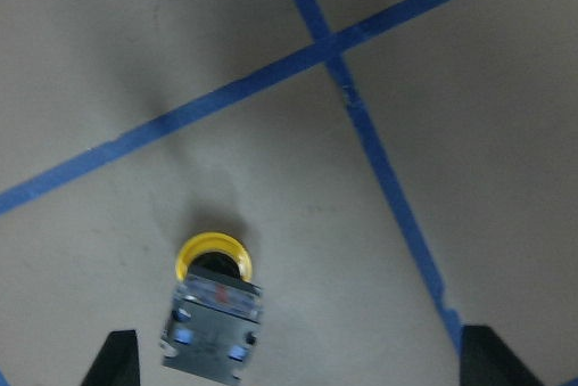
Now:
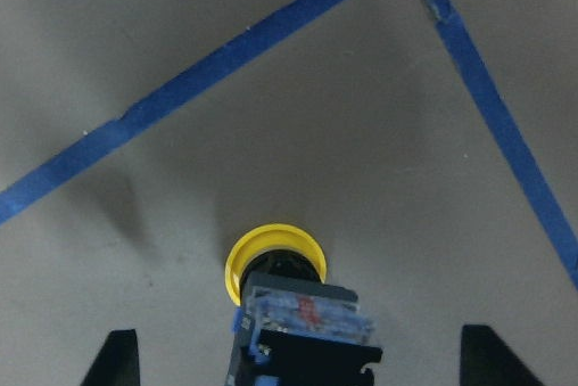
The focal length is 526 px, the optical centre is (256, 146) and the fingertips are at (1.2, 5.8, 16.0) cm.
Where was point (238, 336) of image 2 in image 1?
[172, 303]
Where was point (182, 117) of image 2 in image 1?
[158, 147]
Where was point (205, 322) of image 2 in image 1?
[161, 299]
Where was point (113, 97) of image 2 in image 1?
[110, 126]
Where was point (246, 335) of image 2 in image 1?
[177, 303]
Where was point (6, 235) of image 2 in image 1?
[24, 213]
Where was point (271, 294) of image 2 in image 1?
[198, 280]
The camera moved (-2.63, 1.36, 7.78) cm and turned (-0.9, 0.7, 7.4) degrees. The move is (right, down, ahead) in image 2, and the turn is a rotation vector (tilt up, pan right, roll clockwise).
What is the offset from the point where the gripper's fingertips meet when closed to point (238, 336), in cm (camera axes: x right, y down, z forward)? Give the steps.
Match in image 1: (172, 303)
Lens distortion: small
Corrected for the turn = (172, 303) rotated by (0.9, -0.7, -7.4) degrees = (186, 304)
Shift in x = 186 - 238 = -52 px
Pixels from centre = 186 - 256 = -70 px
Depth = (focal length * move right - pixels from centre * move ahead) / shift = (526 * (-2.63) - (-70) * 7.78) / (-52) = (-1383.38 - (-544.6)) / (-52) = -838.78 / (-52) = 16.1 cm
Right of the camera = (x - centre x) * depth / focal length = (238 - 256) * 16.1 / 526 = -0.6 cm
Down from the camera = (y - centre y) * depth / focal length = (336 - 146) * 16.1 / 526 = 5.8 cm
From the fingertips = (right, down, depth) - fingertips = (-0.6, 5.8, 16.1) - (1.2, 5.8, 16.0) = (-1.8, 0.0, 0.1) cm
Is that point where the fingertips would close? yes
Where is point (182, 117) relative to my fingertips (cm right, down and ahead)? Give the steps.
Match in image 1: (158, 147)
Lens distortion: small
Corrected for the turn = (158, 147) rotated by (0.9, -0.7, -7.4) degrees = (152, 152)
Shift in y = 152 - 117 = 35 px
Pixels from centre = 152 - 146 = 6 px
Depth = (focal length * move down - pixels from centre * move ahead) / shift = (526 * 1.36 - 6 * 7.78) / 35 = (715.36 - 46.68) / 35 = 668.68 / 35 = 19.1 cm
Right of the camera = (x - centre x) * depth / focal length = (182 - 256) * 19.1 / 526 = -2.7 cm
Down from the camera = (y - centre y) * depth / focal length = (117 - 146) * 19.1 / 526 = -1.1 cm
From the fingertips = (right, down, depth) - fingertips = (-2.7, -1.1, 19.1) - (1.2, 5.8, 16.0) = (-3.9, -6.9, 3.1) cm
Is that point where the fingertips would close? no
